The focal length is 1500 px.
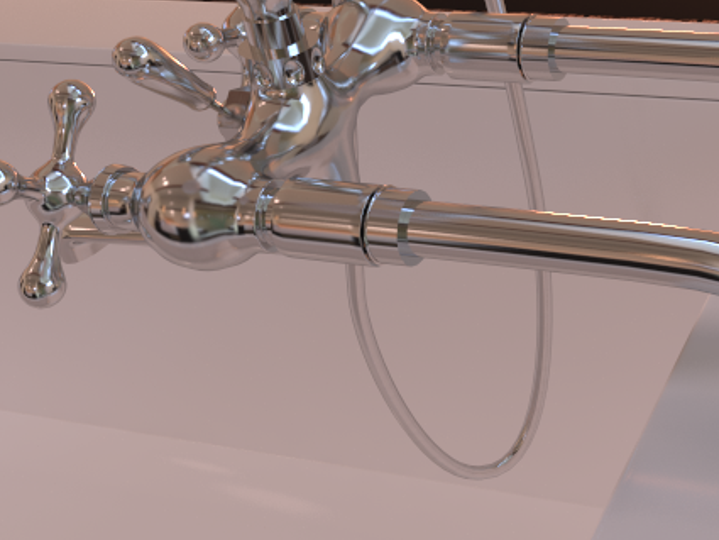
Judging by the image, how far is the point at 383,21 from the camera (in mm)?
679

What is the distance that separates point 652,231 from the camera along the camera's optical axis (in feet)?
1.66

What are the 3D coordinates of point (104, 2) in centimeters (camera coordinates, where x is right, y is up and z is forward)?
(-20, 21, 122)

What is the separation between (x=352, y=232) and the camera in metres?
0.55

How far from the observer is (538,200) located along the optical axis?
35.7 inches

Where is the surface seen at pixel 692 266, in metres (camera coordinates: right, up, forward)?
(0.11, 0.00, 0.49)

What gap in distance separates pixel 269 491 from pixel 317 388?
94 millimetres

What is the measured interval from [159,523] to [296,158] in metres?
0.70

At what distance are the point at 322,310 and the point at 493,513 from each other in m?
0.21

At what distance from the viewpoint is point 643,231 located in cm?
51

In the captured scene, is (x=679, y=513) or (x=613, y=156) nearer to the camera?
(x=679, y=513)

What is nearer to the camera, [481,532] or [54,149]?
[54,149]

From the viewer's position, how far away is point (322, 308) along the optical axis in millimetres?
1207

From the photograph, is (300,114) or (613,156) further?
(613,156)

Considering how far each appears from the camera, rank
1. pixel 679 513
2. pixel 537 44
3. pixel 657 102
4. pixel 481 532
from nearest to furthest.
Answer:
pixel 679 513 → pixel 537 44 → pixel 657 102 → pixel 481 532

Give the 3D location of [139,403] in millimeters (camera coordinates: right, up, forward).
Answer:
(-191, -117, 1353)

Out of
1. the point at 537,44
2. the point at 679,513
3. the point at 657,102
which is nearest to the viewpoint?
the point at 679,513

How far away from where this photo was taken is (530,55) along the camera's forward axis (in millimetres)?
654

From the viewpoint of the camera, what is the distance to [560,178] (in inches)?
40.4

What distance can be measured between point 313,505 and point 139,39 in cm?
70

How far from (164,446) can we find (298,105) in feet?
2.50

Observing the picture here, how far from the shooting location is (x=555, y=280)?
3.56ft

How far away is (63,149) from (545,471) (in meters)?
0.65
